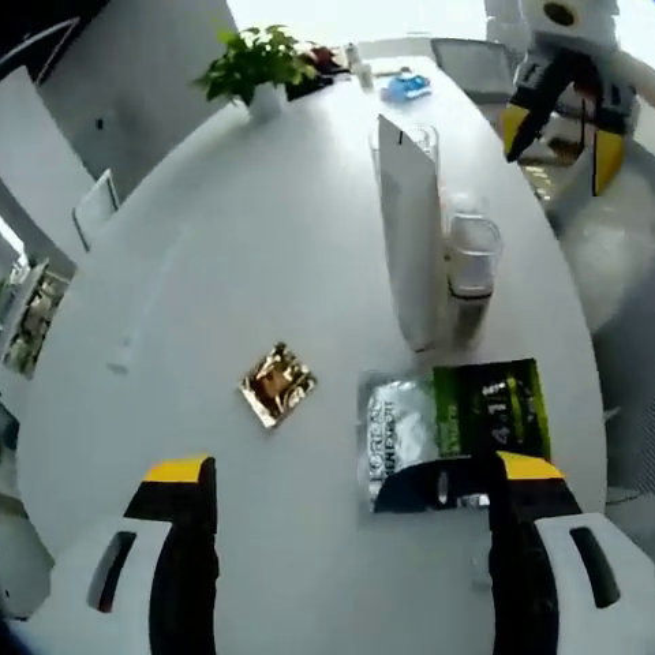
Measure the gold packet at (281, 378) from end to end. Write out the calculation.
Physical span ~ 6.3 cm
Opposite edges: (252, 408), (299, 361)
Apparent span = sqrt((299 - 252)**2 + (408 - 361)**2) = 66 px
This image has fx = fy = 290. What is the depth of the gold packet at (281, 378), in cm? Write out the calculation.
Distance = focal length * physical span / apparent span = 290 * 6.3 / 66 = 27.7 cm
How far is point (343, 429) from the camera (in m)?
0.229
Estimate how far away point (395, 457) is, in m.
0.206
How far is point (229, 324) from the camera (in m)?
0.312
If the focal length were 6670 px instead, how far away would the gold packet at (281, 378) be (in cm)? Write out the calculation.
Distance = focal length * physical span / apparent span = 6670 * 6.3 / 66 = 636.7 cm
